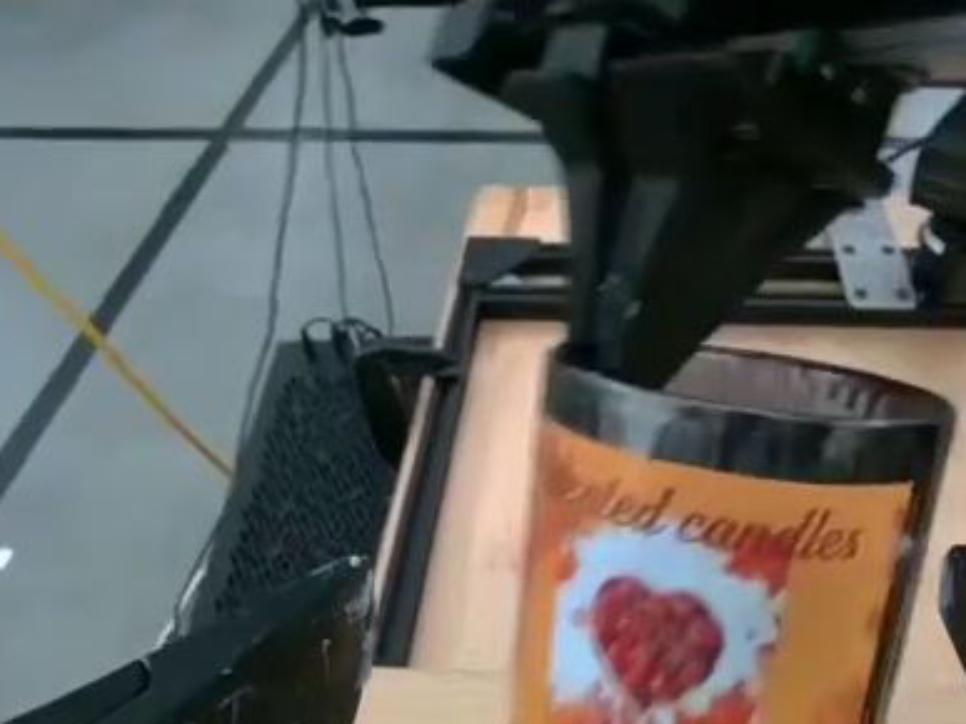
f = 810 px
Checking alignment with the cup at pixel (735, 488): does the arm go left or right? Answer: Easy: right.
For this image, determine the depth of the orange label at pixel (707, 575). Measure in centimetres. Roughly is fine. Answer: That's 13 centimeters.
